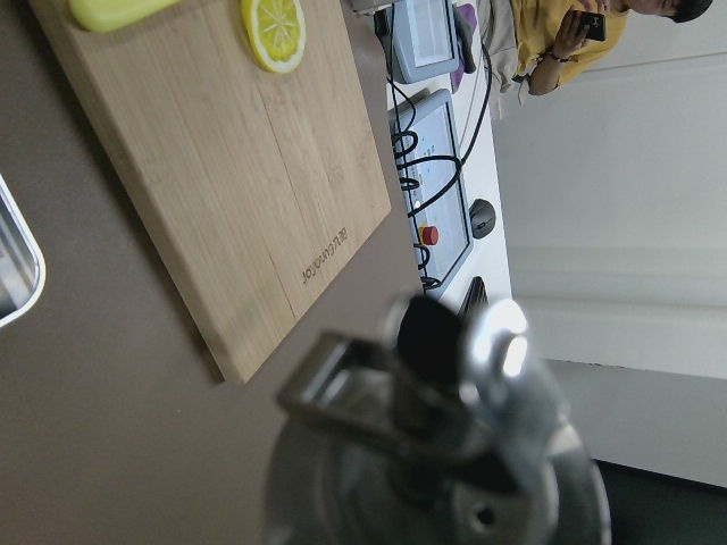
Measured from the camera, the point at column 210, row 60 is 30 cm away.
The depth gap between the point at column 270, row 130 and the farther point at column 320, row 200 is 5 cm.
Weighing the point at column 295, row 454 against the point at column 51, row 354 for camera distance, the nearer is the point at column 295, row 454.
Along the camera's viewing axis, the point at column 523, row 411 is 18 cm out.
